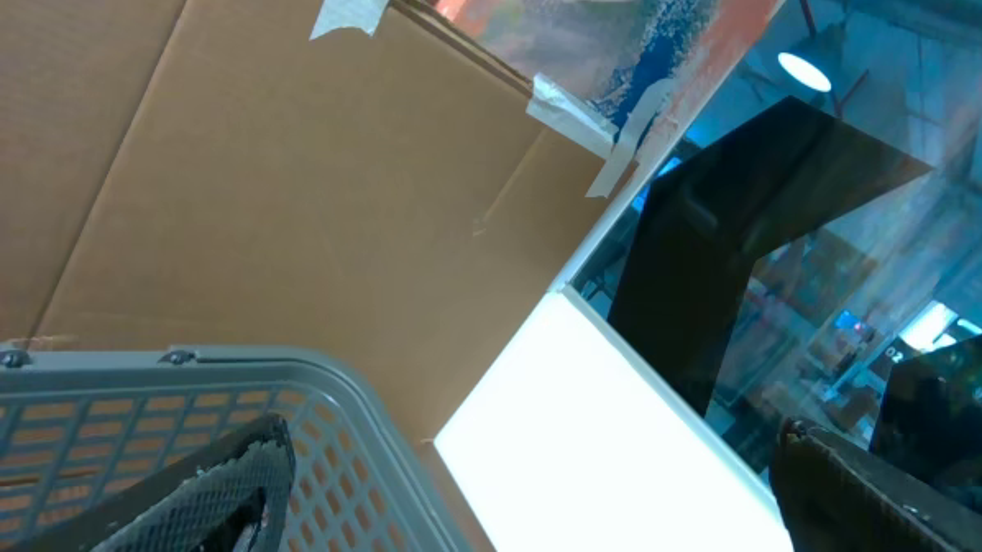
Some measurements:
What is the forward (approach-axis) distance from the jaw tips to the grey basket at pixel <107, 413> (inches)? approximately 9.0 in
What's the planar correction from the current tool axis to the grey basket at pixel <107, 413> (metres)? left by 0.313 m / down by 0.205 m
